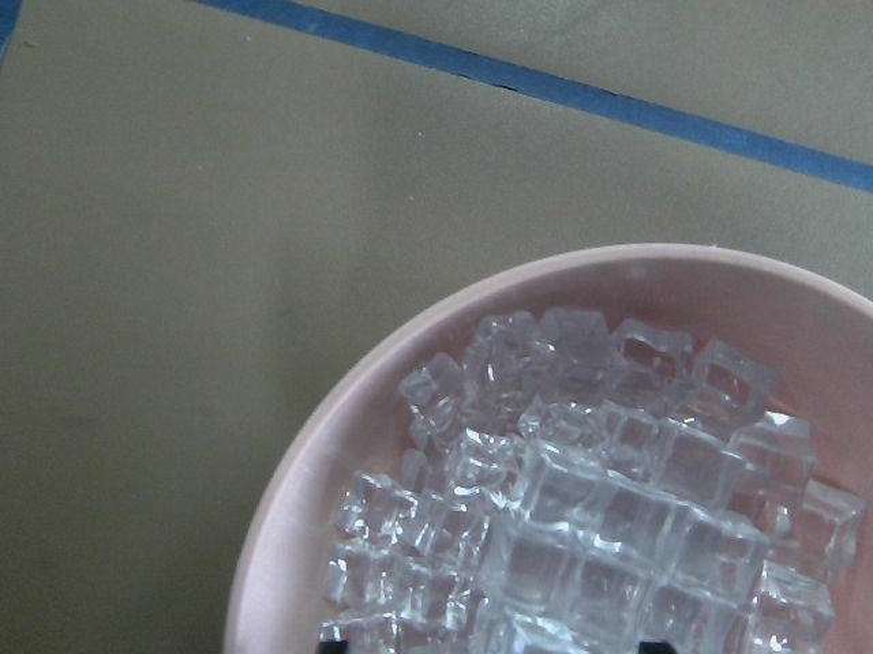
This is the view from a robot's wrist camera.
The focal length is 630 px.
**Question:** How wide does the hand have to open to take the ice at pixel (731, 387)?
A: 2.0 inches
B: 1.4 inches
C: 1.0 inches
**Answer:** C

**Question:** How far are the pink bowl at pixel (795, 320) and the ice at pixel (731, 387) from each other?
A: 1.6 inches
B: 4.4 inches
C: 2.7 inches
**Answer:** A

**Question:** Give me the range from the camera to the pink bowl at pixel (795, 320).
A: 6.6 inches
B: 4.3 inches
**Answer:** A

